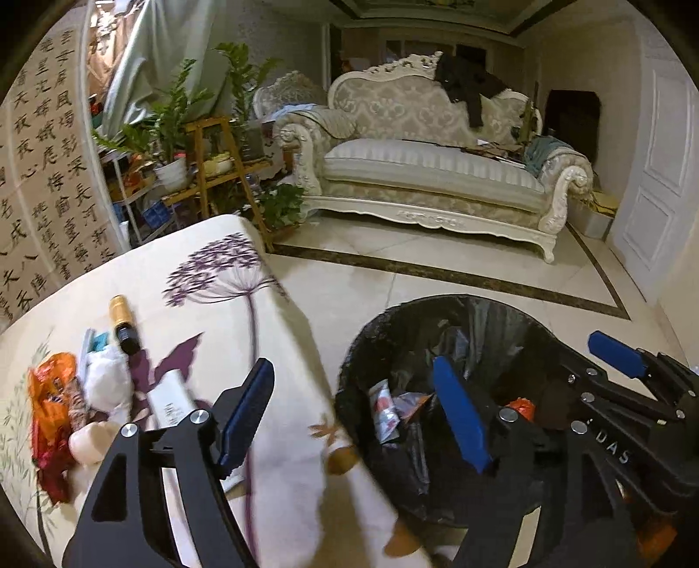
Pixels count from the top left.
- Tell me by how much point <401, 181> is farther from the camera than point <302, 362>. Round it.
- 4 feet
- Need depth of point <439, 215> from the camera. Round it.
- 5 feet
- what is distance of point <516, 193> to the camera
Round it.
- 4 feet
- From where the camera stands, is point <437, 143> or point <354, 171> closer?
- point <354, 171>
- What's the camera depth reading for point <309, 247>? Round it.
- 5 feet
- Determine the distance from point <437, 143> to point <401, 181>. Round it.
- 2 feet
